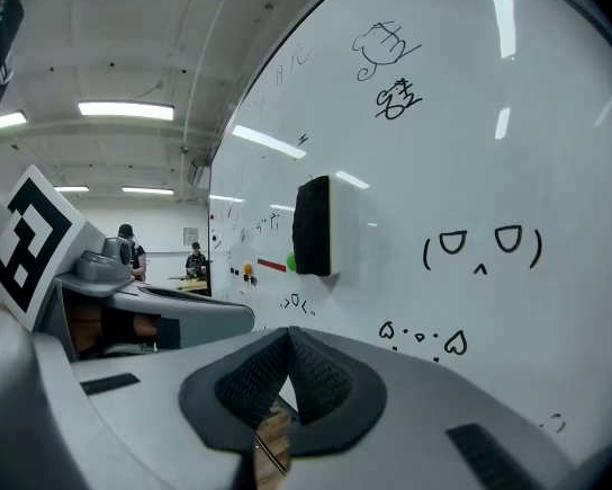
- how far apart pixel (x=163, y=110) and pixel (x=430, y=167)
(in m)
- Around 2.674 meters.
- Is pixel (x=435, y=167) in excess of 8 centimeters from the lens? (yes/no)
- yes
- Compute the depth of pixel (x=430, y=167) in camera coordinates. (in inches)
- I'd say 4.8 inches.
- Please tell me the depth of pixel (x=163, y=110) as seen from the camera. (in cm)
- The camera is 131.4 centimeters from pixel (x=163, y=110).
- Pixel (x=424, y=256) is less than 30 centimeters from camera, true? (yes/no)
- yes
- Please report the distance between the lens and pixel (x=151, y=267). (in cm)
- Close to 370.9 centimeters.
